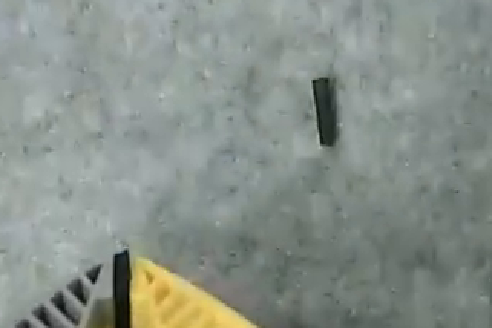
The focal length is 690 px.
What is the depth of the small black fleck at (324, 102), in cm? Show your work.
Real size ≈ 1.3 cm
Opposite edges: (322, 77), (328, 145)
Size in pixels = √((328 − 322)² + (145 − 77)²) = 68 px
Distance from the camera = focal length × real size ÷ size in pixels = 690 × 1.3 ÷ 68 = 13.2 cm
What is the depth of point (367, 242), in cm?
12.9
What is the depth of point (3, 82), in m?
0.142
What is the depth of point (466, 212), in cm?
12.7
